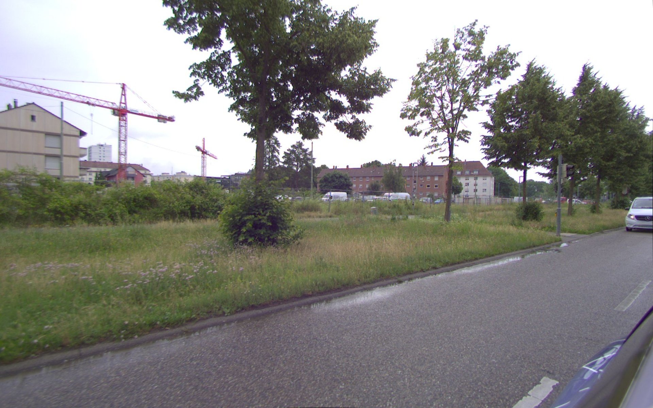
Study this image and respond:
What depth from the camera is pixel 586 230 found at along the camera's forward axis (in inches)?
633

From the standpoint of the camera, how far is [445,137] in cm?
1546

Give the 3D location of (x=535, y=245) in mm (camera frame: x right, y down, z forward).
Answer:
(7136, 1465, 11291)

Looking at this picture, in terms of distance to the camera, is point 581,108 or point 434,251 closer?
point 434,251

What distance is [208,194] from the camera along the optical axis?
1886cm

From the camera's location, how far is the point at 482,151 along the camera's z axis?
2276 centimetres

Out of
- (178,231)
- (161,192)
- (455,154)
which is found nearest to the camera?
(178,231)

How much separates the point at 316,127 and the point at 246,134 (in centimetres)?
254

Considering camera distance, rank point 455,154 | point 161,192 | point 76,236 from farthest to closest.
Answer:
1. point 161,192
2. point 455,154
3. point 76,236

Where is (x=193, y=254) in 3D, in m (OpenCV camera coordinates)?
(-3.01, 1.23, 7.91)

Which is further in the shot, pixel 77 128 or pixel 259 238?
pixel 77 128

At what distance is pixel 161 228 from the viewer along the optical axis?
453 inches

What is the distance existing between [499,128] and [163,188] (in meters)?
20.4

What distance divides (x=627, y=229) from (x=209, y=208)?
2271 centimetres

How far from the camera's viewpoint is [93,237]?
9.76m

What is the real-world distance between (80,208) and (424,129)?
16537mm

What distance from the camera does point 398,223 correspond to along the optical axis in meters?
17.0

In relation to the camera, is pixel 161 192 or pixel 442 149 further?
pixel 161 192

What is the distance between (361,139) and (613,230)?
16.6 meters

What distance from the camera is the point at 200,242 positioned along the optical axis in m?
9.14

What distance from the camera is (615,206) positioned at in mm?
41088

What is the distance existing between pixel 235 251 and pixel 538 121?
19.6 metres

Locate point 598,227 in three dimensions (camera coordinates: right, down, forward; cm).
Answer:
(1416, 136, 1732)
